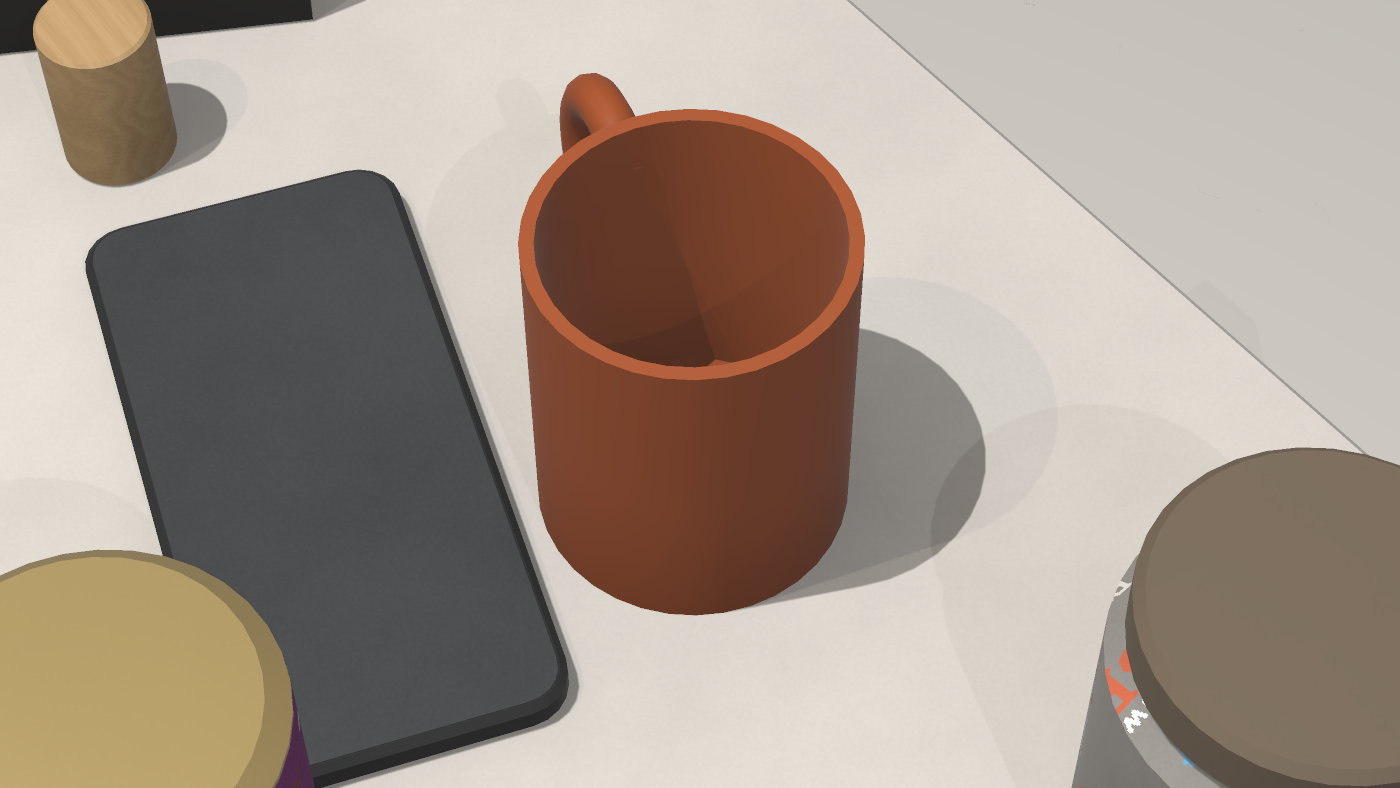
<question>From this vantage point, how far off is the cylinder at (106, 88)?</question>
<answer>66.5 cm</answer>
<question>Estimate the camera's range to the mug at (689, 289).</question>
<answer>63.8 cm</answer>
<question>distance camera the phone at (330, 465)</question>
<answer>63.6 cm</answer>
<question>Of the two, the spot at pixel (1369, 441) and the spot at pixel (92, 241), which one is farther back?</question>
<answer>the spot at pixel (1369, 441)</answer>
